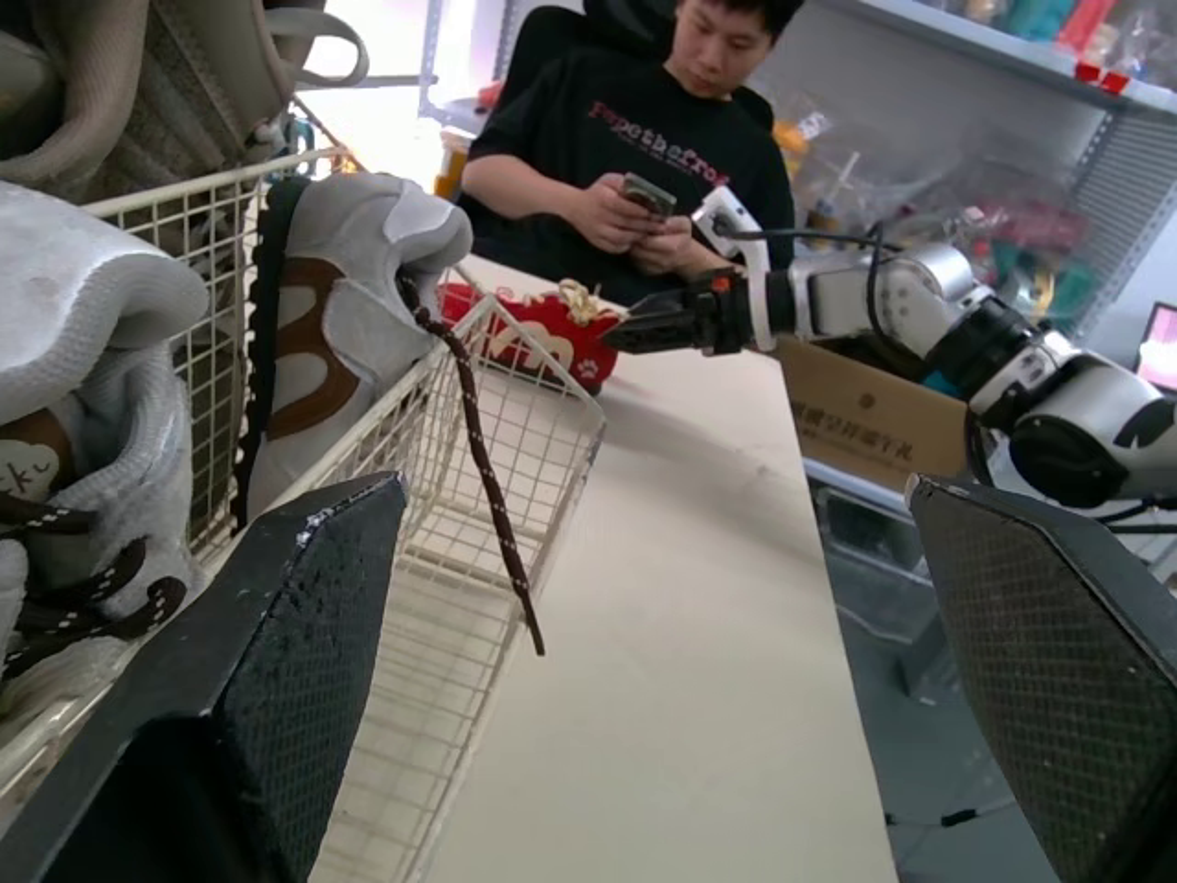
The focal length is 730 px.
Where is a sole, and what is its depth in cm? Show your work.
Pixel: (284, 197)
Edge pixels: (231, 511), (288, 179)
Apparent span = sqrt((288 - 231)^2 + (511 - 179)^2) = 337 px
True span: about 12.0 cm
Depth = focal length * true span / apparent span = 730 * 12.0 / 337 = 26.0 cm
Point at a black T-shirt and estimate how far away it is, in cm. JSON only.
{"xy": [602, 111], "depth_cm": 117.5}
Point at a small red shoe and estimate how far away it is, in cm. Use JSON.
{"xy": [565, 317], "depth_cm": 54.6}
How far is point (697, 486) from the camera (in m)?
0.524
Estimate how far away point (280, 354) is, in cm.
24.9
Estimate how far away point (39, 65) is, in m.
0.165
